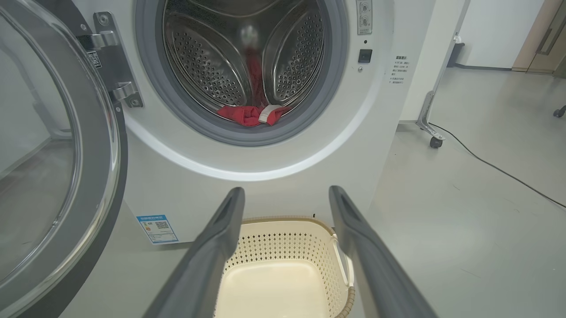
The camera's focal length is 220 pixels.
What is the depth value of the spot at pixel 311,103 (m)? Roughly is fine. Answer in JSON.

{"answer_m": 0.38}

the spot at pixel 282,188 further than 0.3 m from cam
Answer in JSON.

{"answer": true}

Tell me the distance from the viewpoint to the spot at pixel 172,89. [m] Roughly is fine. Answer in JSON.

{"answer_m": 0.34}

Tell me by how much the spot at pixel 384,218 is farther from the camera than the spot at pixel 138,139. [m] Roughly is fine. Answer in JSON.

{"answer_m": 0.33}

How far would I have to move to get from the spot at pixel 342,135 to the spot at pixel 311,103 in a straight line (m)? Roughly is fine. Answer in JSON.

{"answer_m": 0.09}

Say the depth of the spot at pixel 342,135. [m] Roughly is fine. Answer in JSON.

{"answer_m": 0.41}

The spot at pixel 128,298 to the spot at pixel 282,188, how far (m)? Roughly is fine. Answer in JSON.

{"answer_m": 0.37}

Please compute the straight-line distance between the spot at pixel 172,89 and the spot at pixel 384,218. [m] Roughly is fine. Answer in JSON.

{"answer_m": 0.68}

